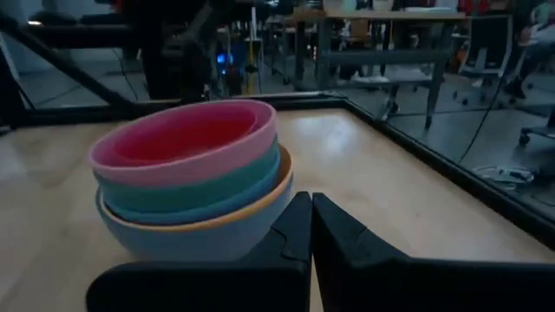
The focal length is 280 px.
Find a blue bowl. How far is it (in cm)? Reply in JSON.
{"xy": [192, 216], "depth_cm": 19.6}
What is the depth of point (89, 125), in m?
0.598
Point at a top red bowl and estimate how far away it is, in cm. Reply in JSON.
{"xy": [187, 143], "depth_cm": 30.9}
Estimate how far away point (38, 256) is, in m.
0.255
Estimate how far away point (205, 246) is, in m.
0.206
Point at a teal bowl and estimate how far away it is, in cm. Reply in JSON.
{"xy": [133, 198], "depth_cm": 19.6}
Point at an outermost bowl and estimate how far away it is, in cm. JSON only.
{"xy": [217, 239], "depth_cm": 20.5}
